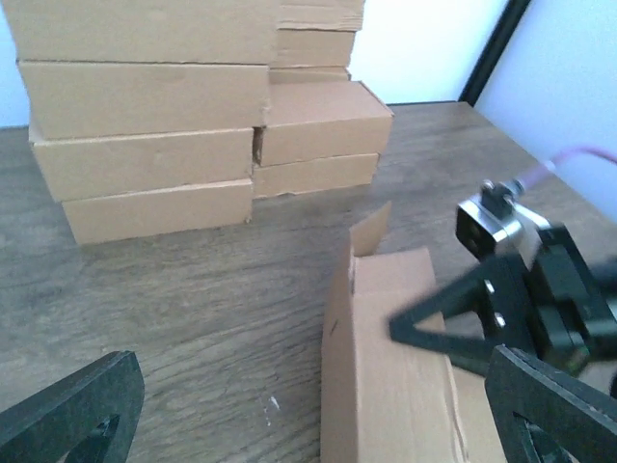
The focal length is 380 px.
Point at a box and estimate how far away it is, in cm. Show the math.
Position in the image: (80, 100)
Opposite edges: (31, 100), (267, 100)
Size in pixels = 267 - 31 = 236 px
True size ≈ 18.2 cm
Distance from the camera = focal length × true size / size in pixels = 380 × 18.2 / 236 = 29.3 cm
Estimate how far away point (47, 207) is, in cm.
40.9
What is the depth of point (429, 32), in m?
0.697
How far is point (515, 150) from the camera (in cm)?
69.8
